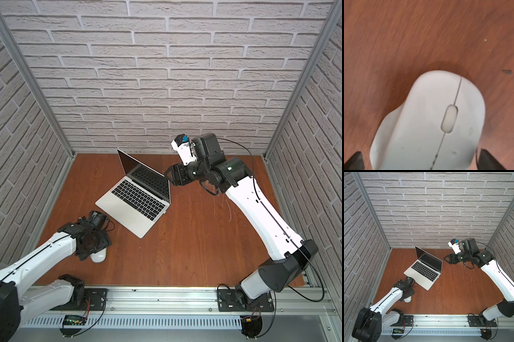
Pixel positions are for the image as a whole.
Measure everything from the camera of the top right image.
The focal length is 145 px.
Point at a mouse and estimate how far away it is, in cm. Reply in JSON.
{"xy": [431, 130], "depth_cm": 8.5}
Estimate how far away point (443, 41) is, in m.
0.102
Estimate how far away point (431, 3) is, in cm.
9.7
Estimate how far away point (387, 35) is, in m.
0.101
